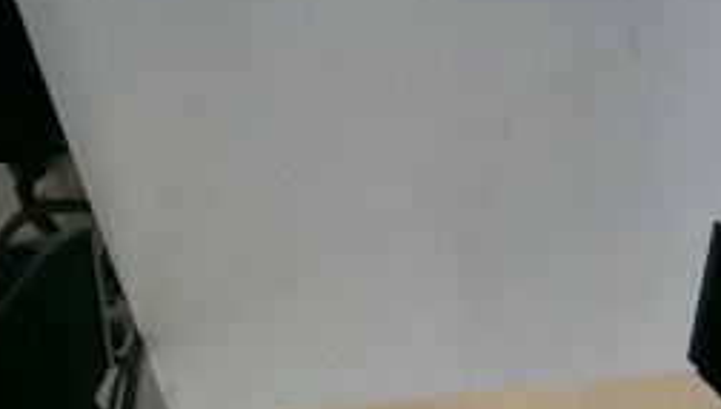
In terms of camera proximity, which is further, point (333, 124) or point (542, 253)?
point (542, 253)

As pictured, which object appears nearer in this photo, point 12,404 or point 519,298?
point 12,404

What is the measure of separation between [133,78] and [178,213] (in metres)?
0.080

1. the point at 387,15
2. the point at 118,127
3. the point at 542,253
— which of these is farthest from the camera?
the point at 542,253

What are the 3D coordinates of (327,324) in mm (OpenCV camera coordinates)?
(-21, 75, 390)

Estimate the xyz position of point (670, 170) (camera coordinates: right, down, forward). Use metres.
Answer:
(0.168, -0.019, 0.346)

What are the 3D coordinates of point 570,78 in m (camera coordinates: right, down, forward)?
(0.107, -0.064, 0.323)

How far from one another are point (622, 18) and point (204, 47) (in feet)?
0.682

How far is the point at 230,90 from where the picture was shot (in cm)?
32.3

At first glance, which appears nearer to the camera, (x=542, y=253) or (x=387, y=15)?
(x=387, y=15)

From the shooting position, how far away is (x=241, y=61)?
317 millimetres

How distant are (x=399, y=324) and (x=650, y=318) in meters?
0.154

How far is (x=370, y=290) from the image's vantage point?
1.240ft

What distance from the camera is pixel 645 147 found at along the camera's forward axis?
33.9 cm

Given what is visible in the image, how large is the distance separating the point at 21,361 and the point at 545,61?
0.293m

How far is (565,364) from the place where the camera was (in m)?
0.403

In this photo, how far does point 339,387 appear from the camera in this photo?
412 millimetres

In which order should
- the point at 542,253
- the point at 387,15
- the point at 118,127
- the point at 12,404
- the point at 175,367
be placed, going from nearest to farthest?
the point at 12,404, the point at 387,15, the point at 118,127, the point at 542,253, the point at 175,367

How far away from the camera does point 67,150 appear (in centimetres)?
50.4

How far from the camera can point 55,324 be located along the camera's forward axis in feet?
0.271

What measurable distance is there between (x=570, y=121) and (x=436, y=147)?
0.233 ft

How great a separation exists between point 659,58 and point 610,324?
0.535ft

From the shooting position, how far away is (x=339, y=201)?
352 mm
